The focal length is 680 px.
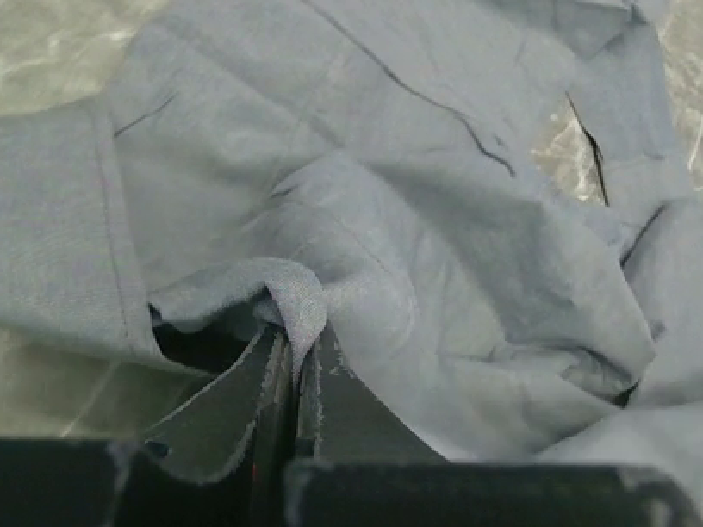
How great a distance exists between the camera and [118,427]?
0.280 metres

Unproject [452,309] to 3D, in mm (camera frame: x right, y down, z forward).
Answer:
(54, 24, 367)

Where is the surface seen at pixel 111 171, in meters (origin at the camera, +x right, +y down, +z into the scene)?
(-0.094, -0.036, 0.259)

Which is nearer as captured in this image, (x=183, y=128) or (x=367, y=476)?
(x=367, y=476)

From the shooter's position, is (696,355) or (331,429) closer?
(331,429)

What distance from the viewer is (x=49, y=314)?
0.225 meters

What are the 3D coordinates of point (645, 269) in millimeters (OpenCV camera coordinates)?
(199, 4, 462)

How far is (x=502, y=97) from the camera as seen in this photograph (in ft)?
1.423

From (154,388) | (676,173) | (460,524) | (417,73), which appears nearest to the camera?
(460,524)

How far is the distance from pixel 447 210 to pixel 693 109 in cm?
33.6

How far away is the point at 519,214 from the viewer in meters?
0.360

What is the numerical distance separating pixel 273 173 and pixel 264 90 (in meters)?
0.046

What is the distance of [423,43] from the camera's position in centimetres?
40.1

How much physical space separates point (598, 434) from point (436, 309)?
111mm

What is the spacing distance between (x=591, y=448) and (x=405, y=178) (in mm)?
173

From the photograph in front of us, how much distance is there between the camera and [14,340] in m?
0.263

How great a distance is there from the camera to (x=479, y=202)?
0.360m

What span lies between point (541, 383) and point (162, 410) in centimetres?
19.7

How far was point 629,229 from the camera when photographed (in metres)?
0.484

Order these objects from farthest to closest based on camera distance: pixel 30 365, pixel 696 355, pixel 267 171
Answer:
pixel 696 355 → pixel 267 171 → pixel 30 365

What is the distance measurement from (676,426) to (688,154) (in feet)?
0.874

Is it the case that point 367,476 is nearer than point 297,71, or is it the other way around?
point 367,476

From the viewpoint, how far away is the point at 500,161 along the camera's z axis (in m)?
0.389
